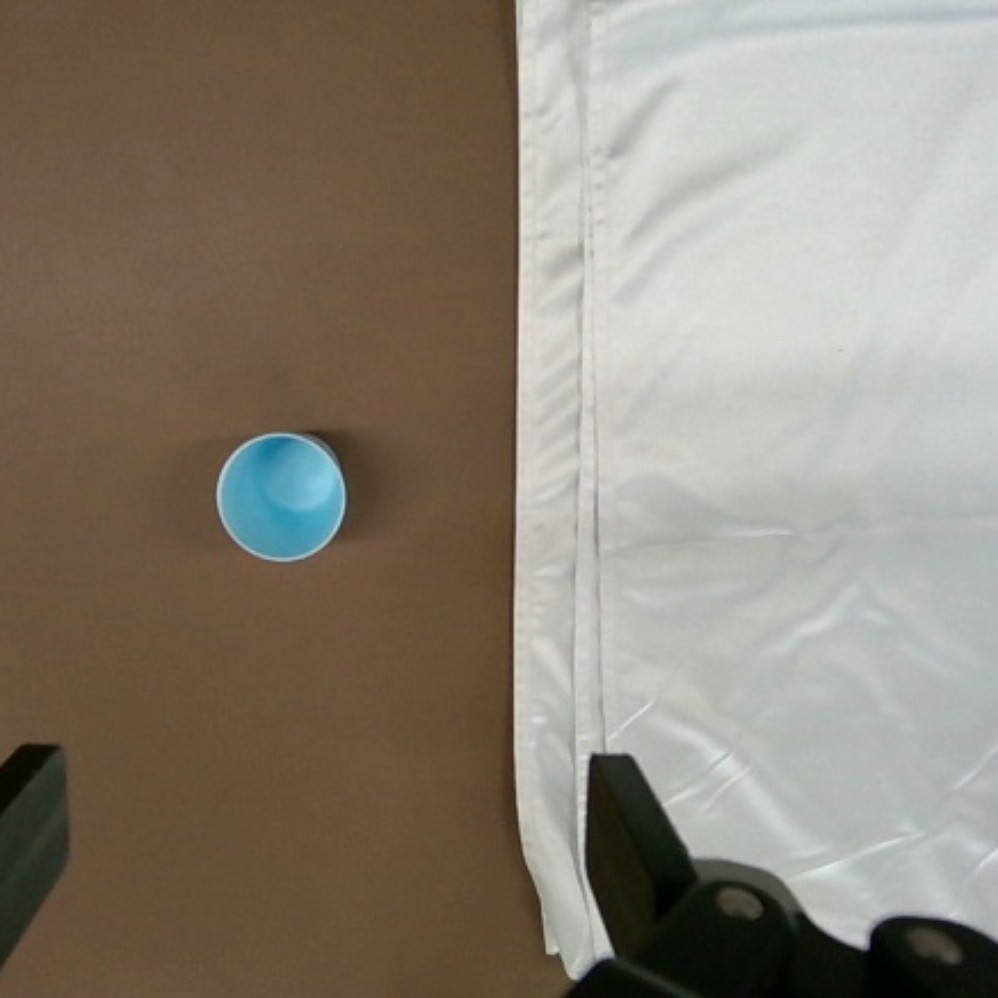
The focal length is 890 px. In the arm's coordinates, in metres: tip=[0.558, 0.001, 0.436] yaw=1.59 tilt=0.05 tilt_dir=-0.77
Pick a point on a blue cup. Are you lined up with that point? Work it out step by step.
Blue cup: at (282, 489)
Where the gripper would land: (394, 469)
Offset right in the picture ≈ -0.075 m
Offset up in the picture ≈ -0.011 m
Picture right, in the arm's axes = (cos(yaw), sin(yaw)) = (cos(1.59), sin(1.59)) = (-0.019, 1.000)
Picture up, in the arm's axes = (-sin(yaw), cos(yaw)) = (-1.000, -0.019)
Move = offset right × picture right + offset up × picture up = -0.075 × (-0.019, 1.000) + (-0.011) × (-1.000, -0.019) = (0.012, -0.075) m
Target = tip + move = (0.558, 0.001) + (0.012, -0.075) = (0.570, -0.074) m
Length of the move = √(0.012² + (-0.075)²) = 0.076 m
Lined up (within 0.02 m)? 0.076 ≥ 0.02, so no
